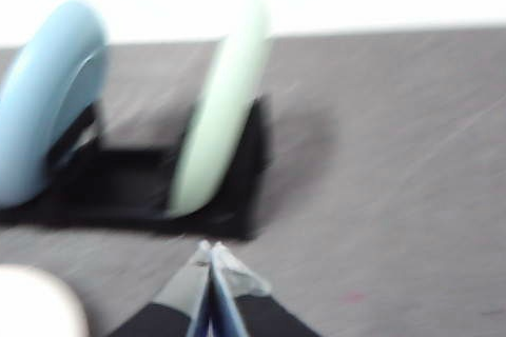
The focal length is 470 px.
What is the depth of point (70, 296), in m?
0.379
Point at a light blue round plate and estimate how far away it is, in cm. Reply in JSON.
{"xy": [36, 105], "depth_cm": 35.4}
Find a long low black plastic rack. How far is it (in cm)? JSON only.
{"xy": [120, 187], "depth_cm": 48.3}
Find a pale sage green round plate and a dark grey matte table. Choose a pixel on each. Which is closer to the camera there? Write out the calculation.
Pale sage green round plate: pixel (219, 110), depth ≈ 31.2 cm
Dark grey matte table: pixel (393, 149), depth ≈ 48.2 cm
Comparison: 31.2 < 48.2
Closer: pale sage green round plate
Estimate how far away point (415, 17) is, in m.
0.731
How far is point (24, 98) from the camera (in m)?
0.344
